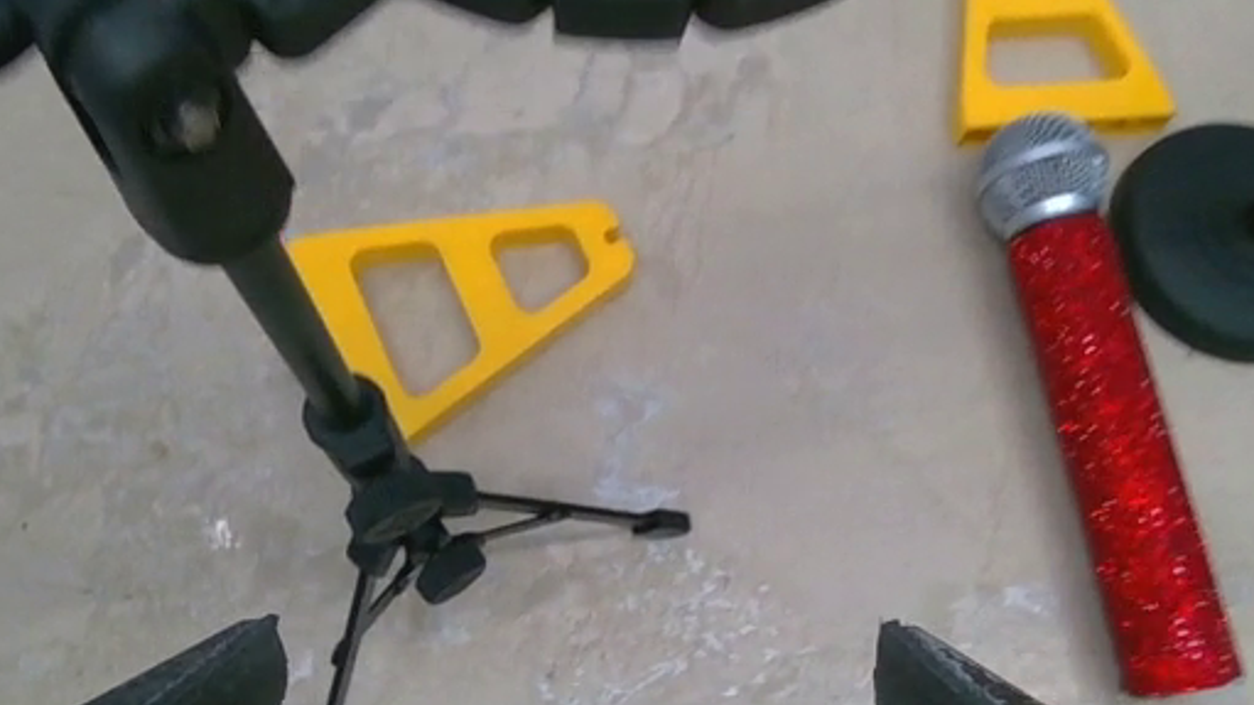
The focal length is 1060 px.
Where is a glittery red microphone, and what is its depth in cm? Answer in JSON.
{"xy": [1049, 163], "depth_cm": 40.6}
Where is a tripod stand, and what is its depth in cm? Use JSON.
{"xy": [146, 45], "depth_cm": 11.8}
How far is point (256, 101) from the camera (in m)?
0.445
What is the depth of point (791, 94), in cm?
46.3
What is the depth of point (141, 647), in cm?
37.9
